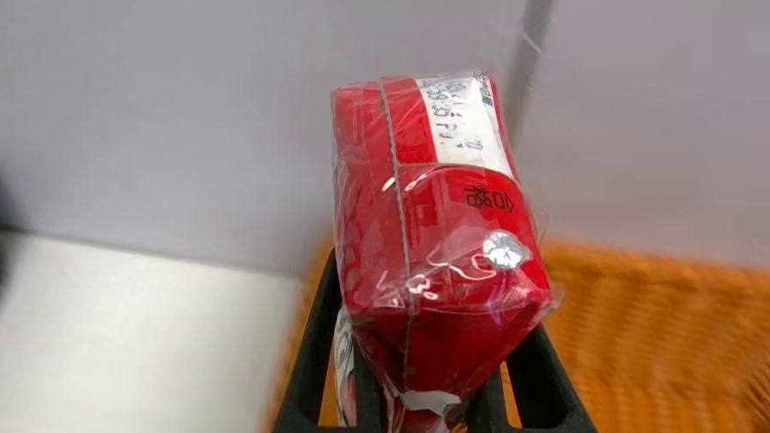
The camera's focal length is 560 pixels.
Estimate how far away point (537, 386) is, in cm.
9.1
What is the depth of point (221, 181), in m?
0.32
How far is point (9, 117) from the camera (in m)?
0.31
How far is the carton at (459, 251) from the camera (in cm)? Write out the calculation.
True span: about 2.6 cm
Endpoints: (340, 284), (534, 231)
Apparent span = sqrt((534 - 340)^2 + (284 - 231)^2) = 201 px
Depth = focal length * true span / apparent span = 560 * 2.6 / 201 = 7.2 cm
